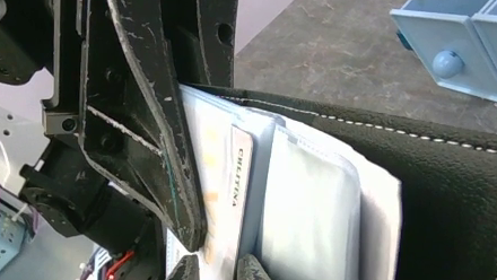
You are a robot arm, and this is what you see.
Q1. whats the distance to the card holder at pixel (479, 178) from the gripper fingers
A1. 82mm

